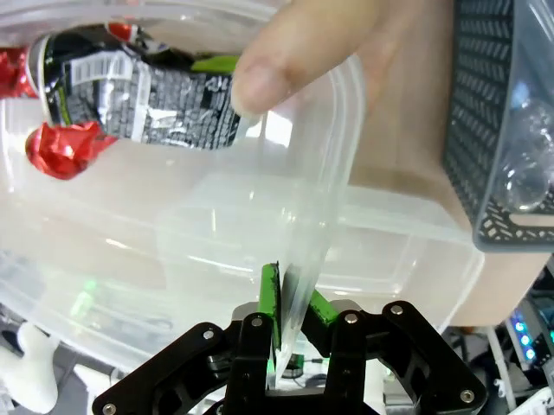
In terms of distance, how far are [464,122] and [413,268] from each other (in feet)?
0.731

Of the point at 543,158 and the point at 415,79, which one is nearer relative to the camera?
the point at 543,158

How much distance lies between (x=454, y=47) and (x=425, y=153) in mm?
120

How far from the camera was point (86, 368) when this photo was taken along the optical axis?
906mm

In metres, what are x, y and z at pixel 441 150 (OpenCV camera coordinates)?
(0.179, -0.069, 0.307)

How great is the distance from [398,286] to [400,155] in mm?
202

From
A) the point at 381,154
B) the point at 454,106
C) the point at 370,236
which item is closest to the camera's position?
the point at 454,106

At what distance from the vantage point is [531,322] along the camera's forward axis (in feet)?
3.693

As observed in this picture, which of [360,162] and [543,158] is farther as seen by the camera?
[360,162]

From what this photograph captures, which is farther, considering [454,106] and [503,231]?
[454,106]

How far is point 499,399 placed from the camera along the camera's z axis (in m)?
1.169

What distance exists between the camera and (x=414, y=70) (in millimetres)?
266

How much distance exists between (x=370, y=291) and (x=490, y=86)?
32.5 cm

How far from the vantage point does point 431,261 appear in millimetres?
367

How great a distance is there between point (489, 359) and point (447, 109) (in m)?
2.251

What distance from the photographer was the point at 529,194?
0.681 ft

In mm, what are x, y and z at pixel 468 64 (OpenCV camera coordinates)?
(169, -132, 220)

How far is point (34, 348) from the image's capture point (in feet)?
1.799

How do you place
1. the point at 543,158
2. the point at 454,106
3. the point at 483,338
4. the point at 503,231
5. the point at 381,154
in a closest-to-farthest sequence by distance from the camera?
the point at 543,158, the point at 503,231, the point at 454,106, the point at 381,154, the point at 483,338

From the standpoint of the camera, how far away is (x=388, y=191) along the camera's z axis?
343mm

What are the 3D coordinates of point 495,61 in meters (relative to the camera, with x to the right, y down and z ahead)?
(0.158, -0.110, 0.169)

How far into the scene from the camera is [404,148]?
31.2 cm

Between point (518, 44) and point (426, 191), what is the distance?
0.217 m
